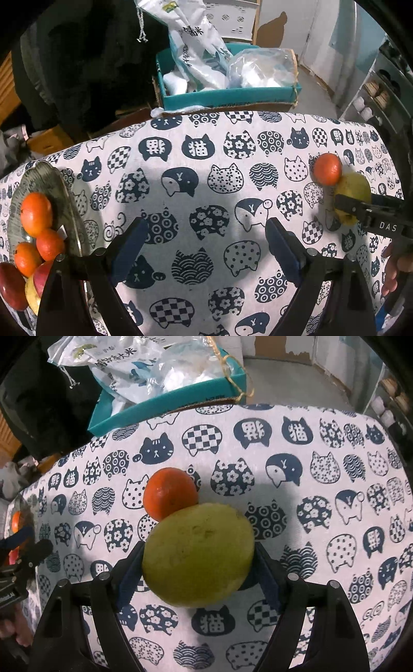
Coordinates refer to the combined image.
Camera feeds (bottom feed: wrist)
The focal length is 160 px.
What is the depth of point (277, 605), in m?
0.061
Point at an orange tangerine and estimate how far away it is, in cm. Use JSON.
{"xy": [170, 492], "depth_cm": 11.3}
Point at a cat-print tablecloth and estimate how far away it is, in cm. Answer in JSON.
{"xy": [322, 490], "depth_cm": 12.3}
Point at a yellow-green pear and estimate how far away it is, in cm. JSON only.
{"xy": [199, 555], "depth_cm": 8.0}
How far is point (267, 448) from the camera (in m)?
0.140
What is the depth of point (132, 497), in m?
0.162
